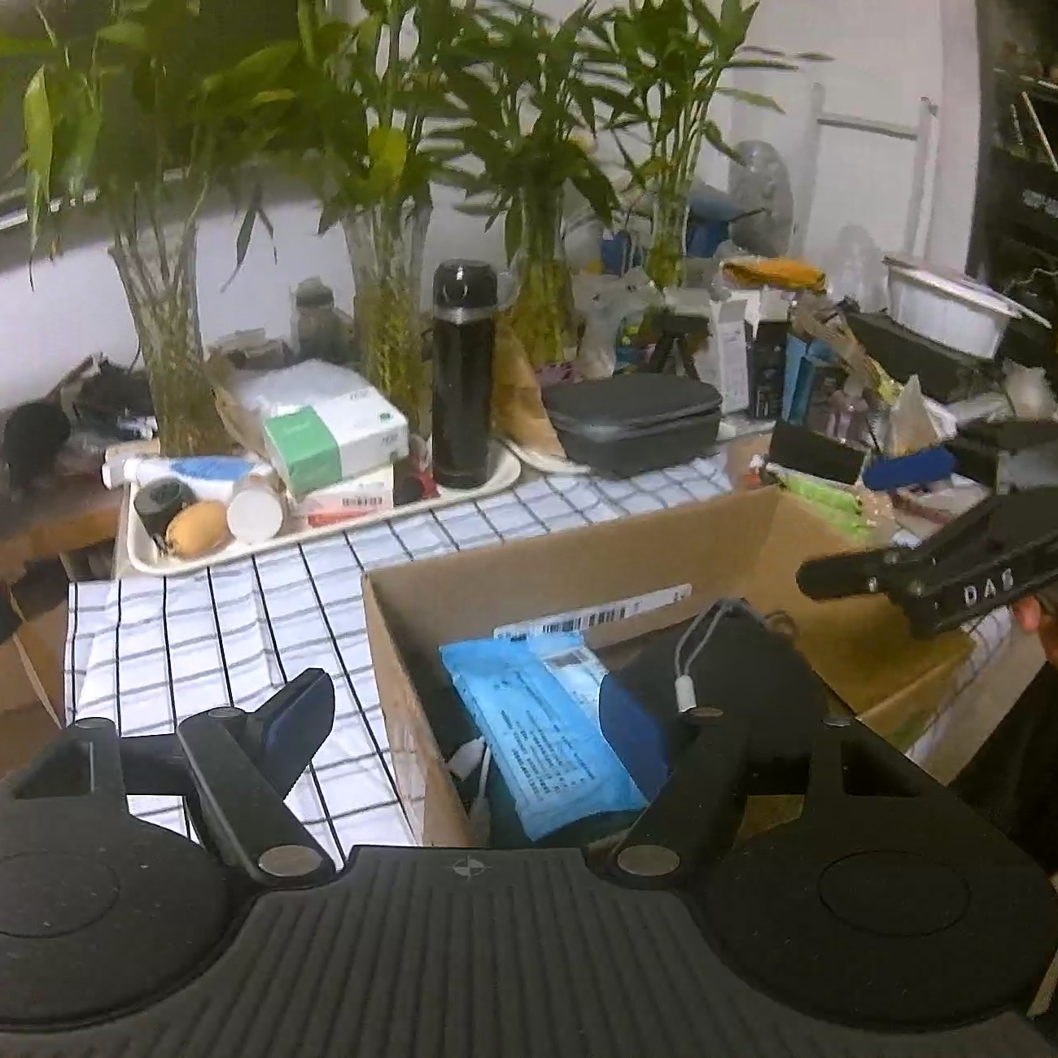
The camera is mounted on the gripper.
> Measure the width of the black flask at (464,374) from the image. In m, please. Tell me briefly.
The black flask at (464,374) is roughly 0.062 m across.
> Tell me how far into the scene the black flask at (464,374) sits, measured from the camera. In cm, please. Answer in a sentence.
The distance from the camera to the black flask at (464,374) is 59.4 cm.
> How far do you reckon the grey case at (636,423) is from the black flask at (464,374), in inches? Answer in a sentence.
The grey case at (636,423) and the black flask at (464,374) are 7.7 in apart.
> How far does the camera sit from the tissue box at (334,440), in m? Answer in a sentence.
The camera is separated from the tissue box at (334,440) by 0.579 m.
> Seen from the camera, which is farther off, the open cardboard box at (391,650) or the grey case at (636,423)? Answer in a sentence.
As for the open cardboard box at (391,650) and the grey case at (636,423), the farther away is the grey case.
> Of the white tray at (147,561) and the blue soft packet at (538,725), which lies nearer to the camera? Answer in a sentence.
Looking at the white tray at (147,561) and the blue soft packet at (538,725), what sits nearer the lens is the blue soft packet.
